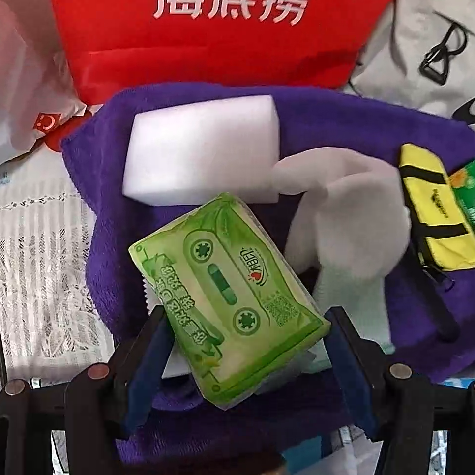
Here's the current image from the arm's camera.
(1) How much jaw opening does the green tissue pack located at 241,313 require? Tell me briefly.
Solution: About 49 millimetres across.
(2) Which one is less deep in the scene, the green tissue pack located at 241,313 or the yellow pouch located at 443,236? Tell me briefly.
Solution: The green tissue pack sits closer.
(3) Could you estimate how far the white foam block located at 189,154 is from the camera? Tell me briefly.
Solution: Roughly 144 millimetres from the viewpoint.
